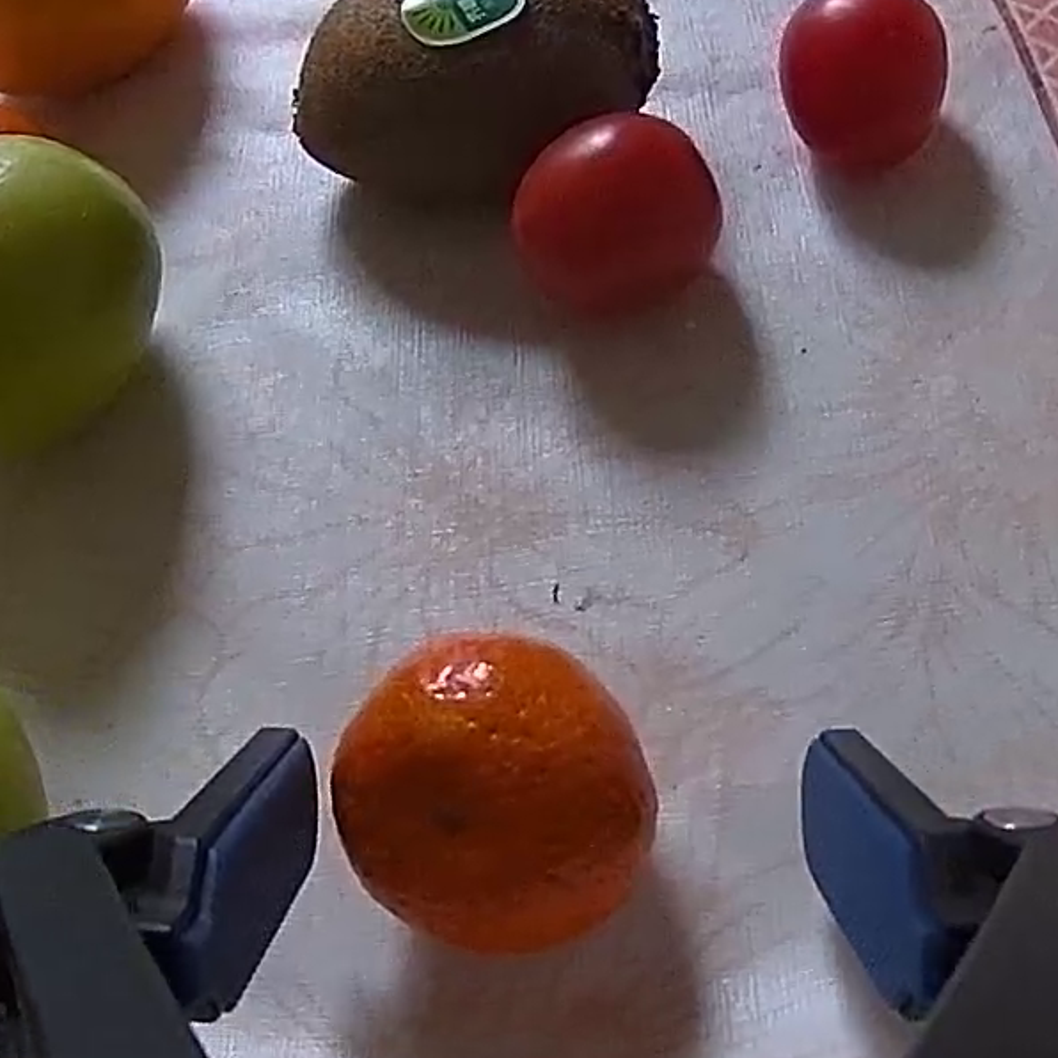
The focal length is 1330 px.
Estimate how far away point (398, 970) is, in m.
0.163
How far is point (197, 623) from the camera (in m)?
0.199
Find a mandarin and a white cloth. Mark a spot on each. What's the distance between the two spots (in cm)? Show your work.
Mandarin: pixel (494, 797), depth: about 14.3 cm
White cloth: pixel (879, 485), depth: about 19.3 cm
Gap in the image plane: about 6.4 cm
Depth gap = 19.3 - 14.3 = 5.0 cm
Distance = sqrt(gap in the image plane^2 + depth gap^2) = sqrt(6.4^2 + 5.0^2) = 8.1 cm
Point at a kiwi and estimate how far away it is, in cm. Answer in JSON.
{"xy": [416, 118], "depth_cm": 21.6}
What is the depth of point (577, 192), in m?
0.203
